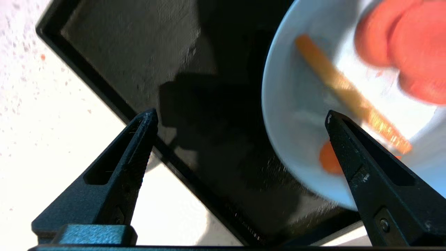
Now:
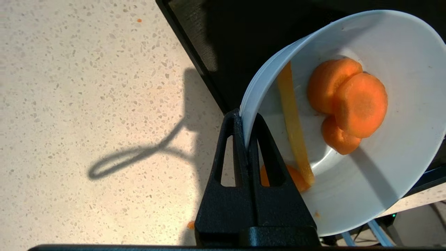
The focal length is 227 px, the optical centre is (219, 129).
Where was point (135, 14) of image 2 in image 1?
[36, 50]
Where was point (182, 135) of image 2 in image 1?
hidden
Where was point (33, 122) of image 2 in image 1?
out of view
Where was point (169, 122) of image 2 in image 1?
hidden
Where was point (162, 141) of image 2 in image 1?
hidden
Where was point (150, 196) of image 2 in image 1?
hidden
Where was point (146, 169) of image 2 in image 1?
hidden
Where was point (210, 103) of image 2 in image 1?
hidden
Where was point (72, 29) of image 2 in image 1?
out of view
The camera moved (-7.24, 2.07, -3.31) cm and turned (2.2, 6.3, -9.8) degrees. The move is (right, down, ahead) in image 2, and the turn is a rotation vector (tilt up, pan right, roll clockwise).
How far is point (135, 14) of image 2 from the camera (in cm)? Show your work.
In image 1: (36, 50)
Lens distortion: small
Without the rotation = (36, 50) rotated by (-2.2, -6.3, 9.8) degrees = (12, 18)
Parallax in x = 12 - 135 = -123 px
Pixels from centre = 12 - 219 = -207 px
Depth = (focal length * move right - pixels from centre * move ahead) / parallax = (227 * (-7.24) - (-207) * (-3.31)) / (-123) = (-1643.48 - 685.17) / (-123) = -2328.65 / (-123) = 18.9 cm
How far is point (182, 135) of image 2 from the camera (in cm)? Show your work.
In image 1: hidden, so can't triangulate
Depth ~ 21.6 cm
